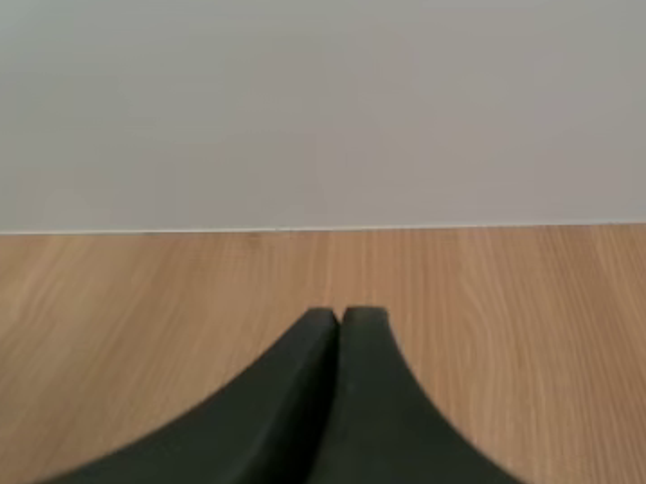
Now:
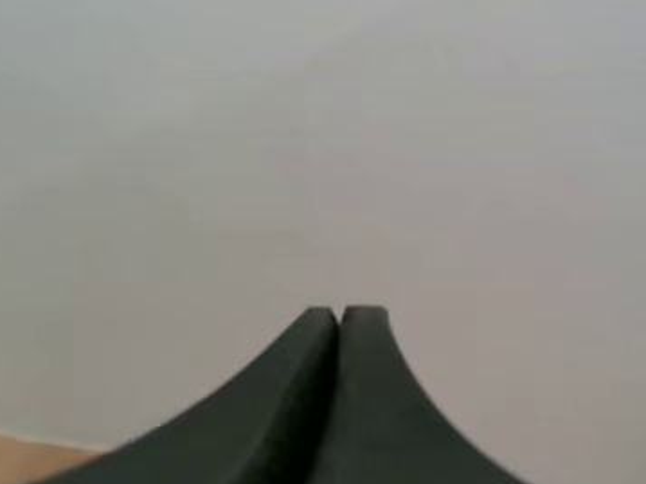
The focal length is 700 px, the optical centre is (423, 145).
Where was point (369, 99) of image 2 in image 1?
out of view
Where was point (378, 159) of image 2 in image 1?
out of view
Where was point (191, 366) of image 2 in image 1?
[255, 124]
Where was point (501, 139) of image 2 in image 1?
out of view
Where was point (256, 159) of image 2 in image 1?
out of view
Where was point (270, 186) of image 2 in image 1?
out of view
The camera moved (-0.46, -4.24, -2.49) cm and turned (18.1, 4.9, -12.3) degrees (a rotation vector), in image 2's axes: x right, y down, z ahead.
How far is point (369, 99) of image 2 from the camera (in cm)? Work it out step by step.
Same point in image 1: out of view, so can't triangulate
Depth ~ 39.5 cm
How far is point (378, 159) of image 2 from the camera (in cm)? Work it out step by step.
Same point in image 1: out of view, so can't triangulate
Depth ~ 40.0 cm
